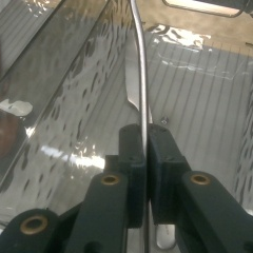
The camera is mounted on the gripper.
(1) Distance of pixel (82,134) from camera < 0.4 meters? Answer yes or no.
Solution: yes
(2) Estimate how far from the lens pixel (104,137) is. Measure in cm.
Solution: 23 centimeters
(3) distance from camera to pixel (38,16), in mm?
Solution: 307 millimeters
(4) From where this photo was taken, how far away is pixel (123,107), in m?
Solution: 0.24 meters
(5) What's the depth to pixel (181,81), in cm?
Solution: 25 centimeters
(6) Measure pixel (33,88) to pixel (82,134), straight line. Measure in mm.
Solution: 64 millimeters
